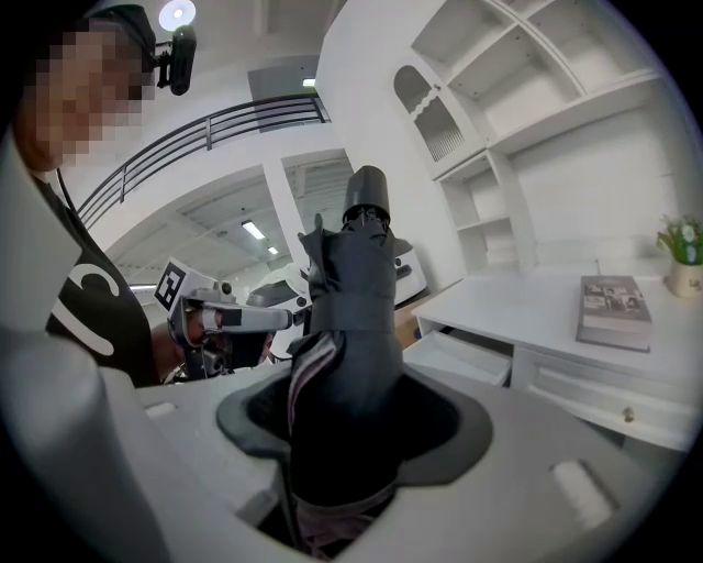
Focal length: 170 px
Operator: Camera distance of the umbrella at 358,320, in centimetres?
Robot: 8.9
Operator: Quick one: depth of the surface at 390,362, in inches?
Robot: 3.5
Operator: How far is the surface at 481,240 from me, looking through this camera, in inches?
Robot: 30.9
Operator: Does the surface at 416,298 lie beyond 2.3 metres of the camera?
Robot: no
